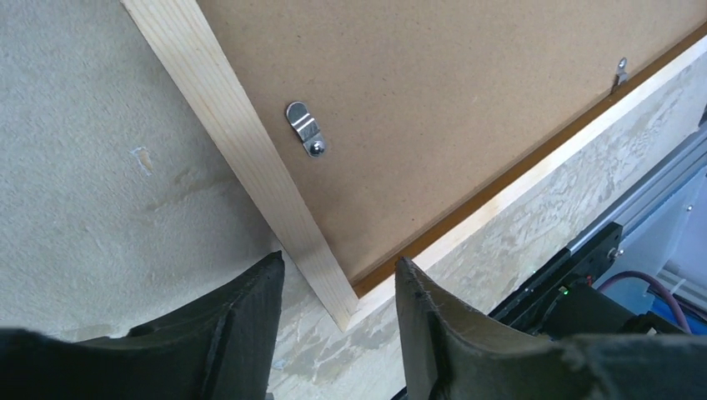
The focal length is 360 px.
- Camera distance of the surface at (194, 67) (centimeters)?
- 9.3 centimeters
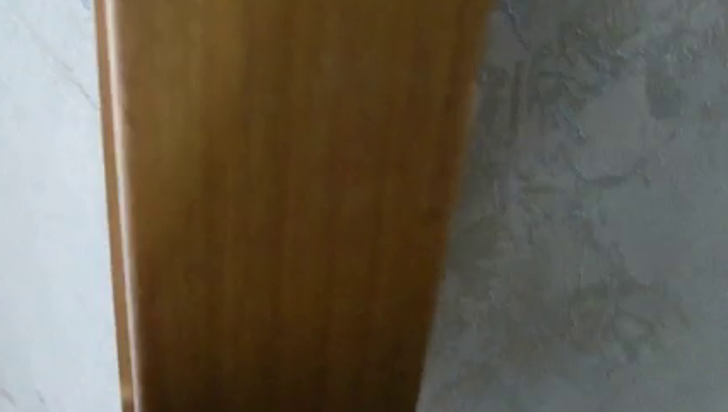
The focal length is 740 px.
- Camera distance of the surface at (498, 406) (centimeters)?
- 29.7 centimeters
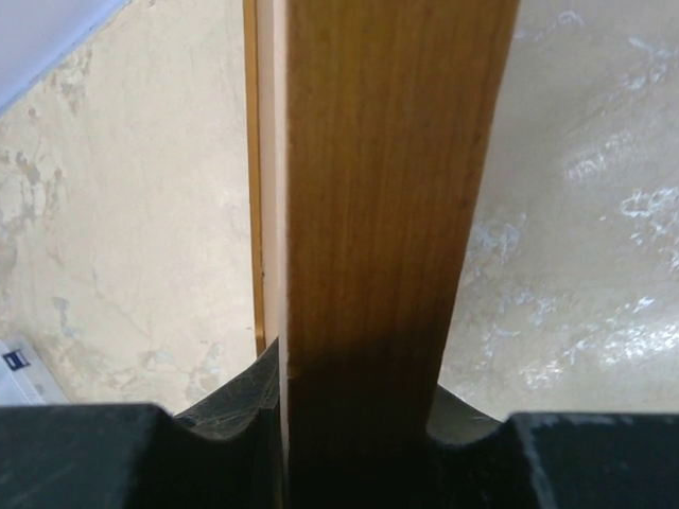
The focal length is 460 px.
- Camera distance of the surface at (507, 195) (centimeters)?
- 36.0 centimeters
